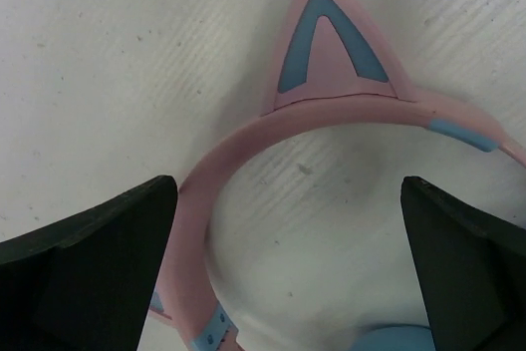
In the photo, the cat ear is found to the right of the gripper.
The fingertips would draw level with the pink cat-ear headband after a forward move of 2.1 cm.
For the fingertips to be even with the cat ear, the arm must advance 2.5 cm.
